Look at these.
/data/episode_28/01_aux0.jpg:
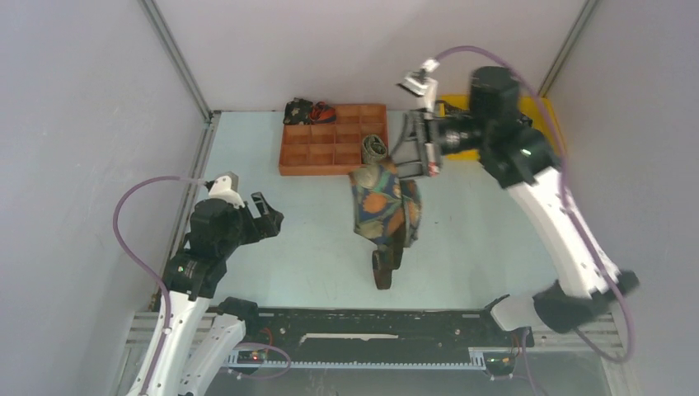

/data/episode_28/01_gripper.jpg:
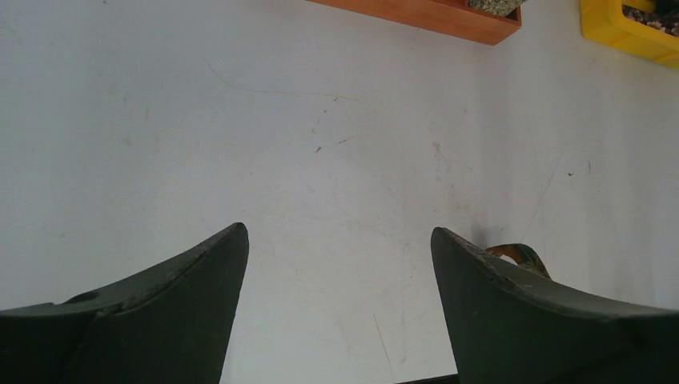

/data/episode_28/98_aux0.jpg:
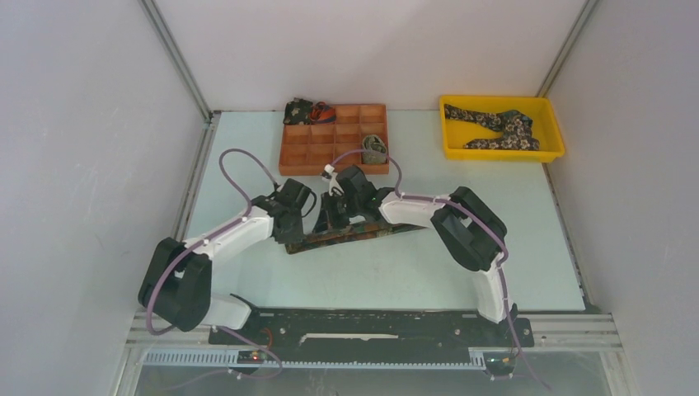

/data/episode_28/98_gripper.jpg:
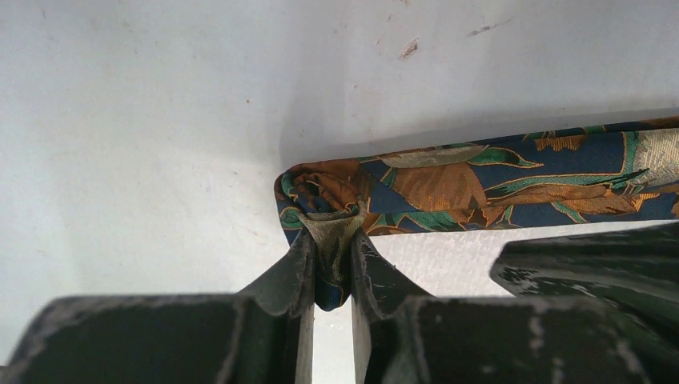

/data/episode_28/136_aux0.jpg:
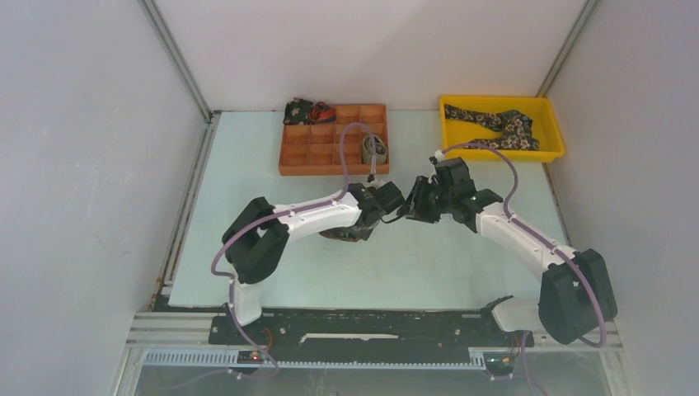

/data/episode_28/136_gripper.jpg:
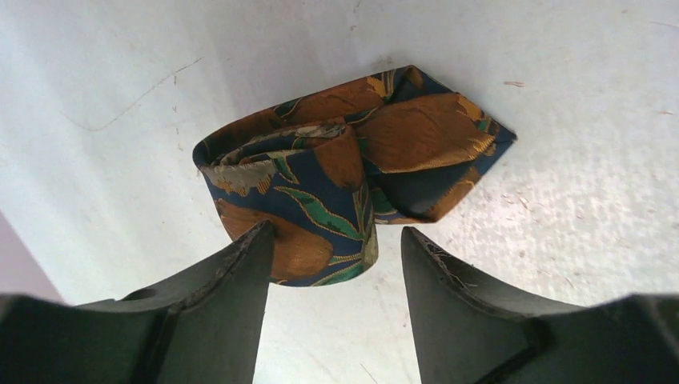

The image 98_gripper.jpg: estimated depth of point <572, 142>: 152 mm
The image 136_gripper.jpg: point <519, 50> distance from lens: 138 mm
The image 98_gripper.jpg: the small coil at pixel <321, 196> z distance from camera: 142 mm
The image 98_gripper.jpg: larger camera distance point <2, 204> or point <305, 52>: Point <2, 204>
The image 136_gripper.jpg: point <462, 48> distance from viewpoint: 146 mm
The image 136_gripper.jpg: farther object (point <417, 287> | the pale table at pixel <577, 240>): The pale table at pixel <577, 240>
